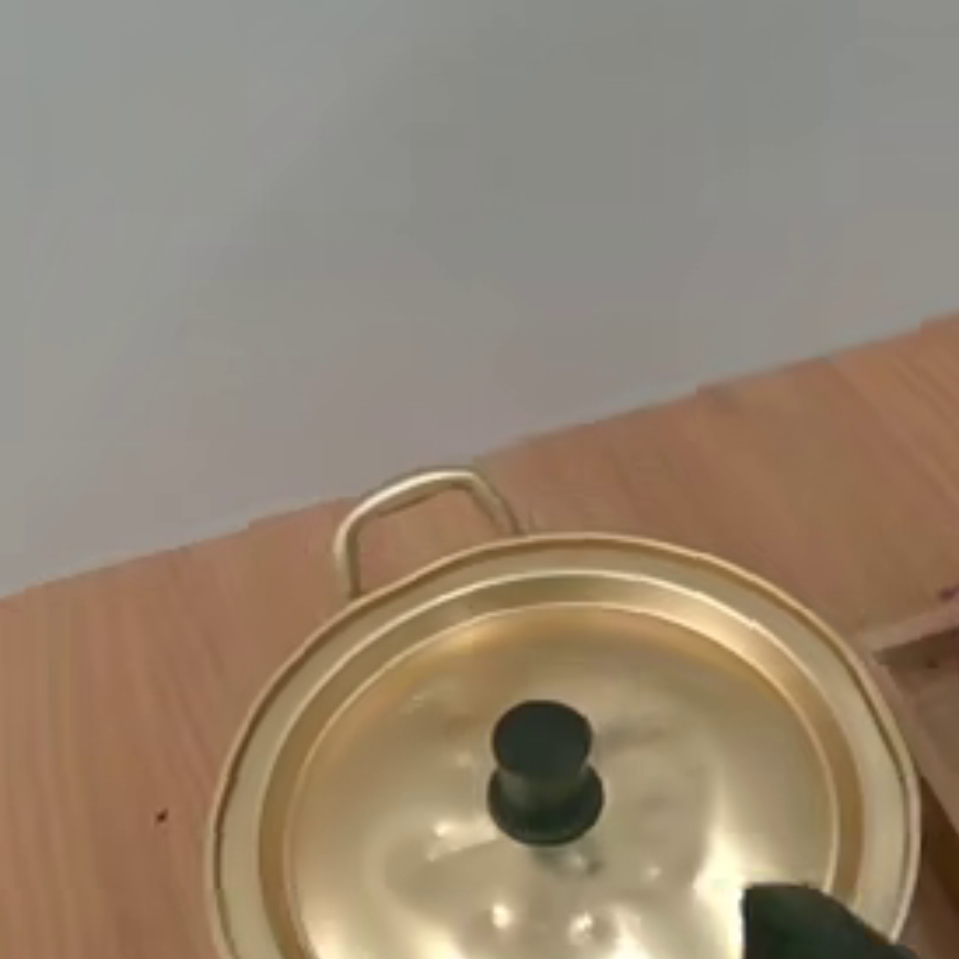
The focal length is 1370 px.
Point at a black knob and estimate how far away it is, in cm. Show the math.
Location: (547, 792)
Endpoints: (546, 701), (546, 845)
Span in pixels = 845 − 701 = 144 px
Real span ≈ 3.4 cm
Distance = focal length × real span / span in pixels = 1370 × 3.4 / 144 = 32.3 cm
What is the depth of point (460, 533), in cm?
49.0
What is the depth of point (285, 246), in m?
0.43
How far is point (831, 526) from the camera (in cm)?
47.1
